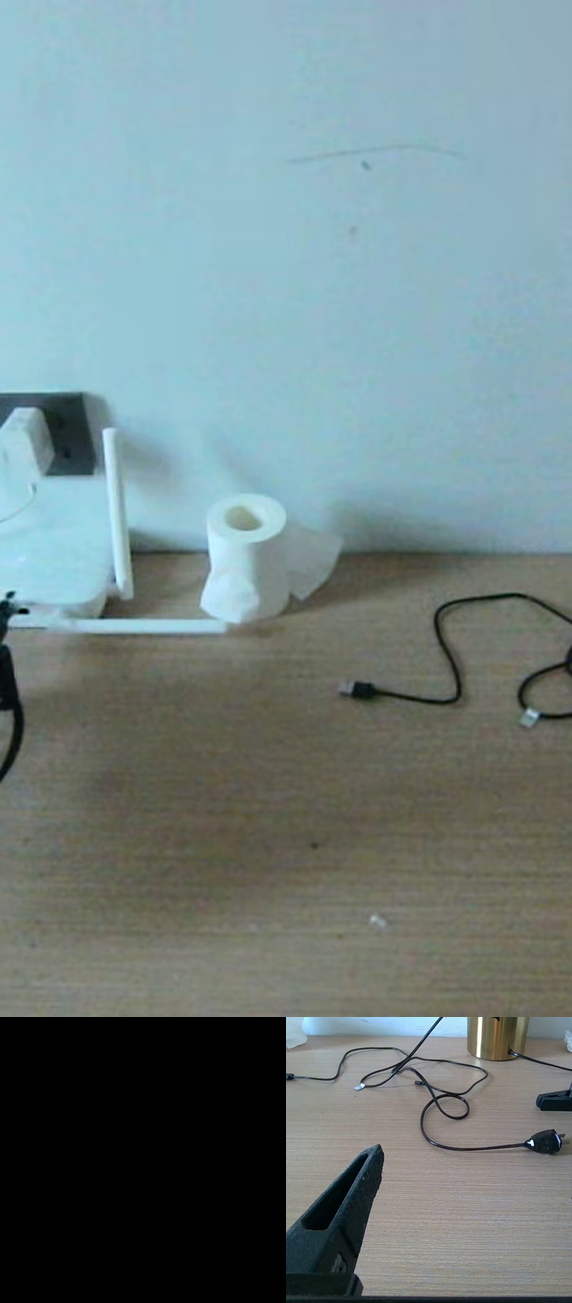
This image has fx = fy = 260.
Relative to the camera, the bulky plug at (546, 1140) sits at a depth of 296 mm.
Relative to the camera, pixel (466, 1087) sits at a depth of 426 mm.
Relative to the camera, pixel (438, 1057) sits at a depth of 509 mm.
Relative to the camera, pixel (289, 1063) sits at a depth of 530 mm.
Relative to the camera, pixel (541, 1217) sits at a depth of 253 mm.
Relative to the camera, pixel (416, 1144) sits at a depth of 344 mm.
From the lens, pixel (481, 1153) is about 322 mm away.
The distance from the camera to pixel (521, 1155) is 313 mm.
